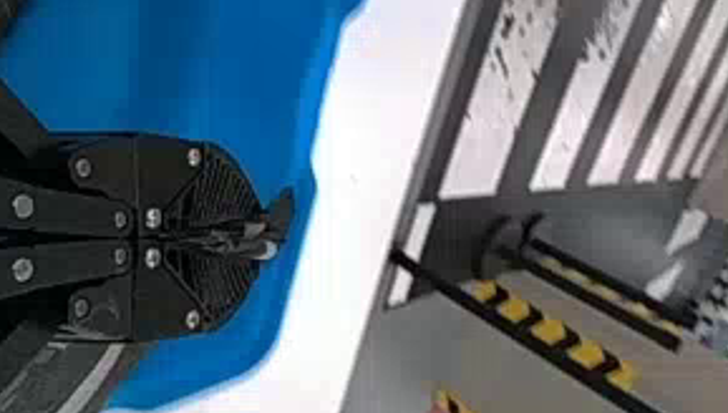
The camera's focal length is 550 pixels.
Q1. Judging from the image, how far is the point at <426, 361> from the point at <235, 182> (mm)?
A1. Close to 2454 mm.

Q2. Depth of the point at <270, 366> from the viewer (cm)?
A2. About 44.5 cm.

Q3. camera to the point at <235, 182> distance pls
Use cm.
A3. I'd say 18.0 cm.

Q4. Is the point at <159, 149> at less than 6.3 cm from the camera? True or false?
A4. false

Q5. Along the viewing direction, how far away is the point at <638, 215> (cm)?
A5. Maybe 426.8 cm.

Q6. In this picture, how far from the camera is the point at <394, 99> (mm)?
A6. Its depth is about 412 mm.

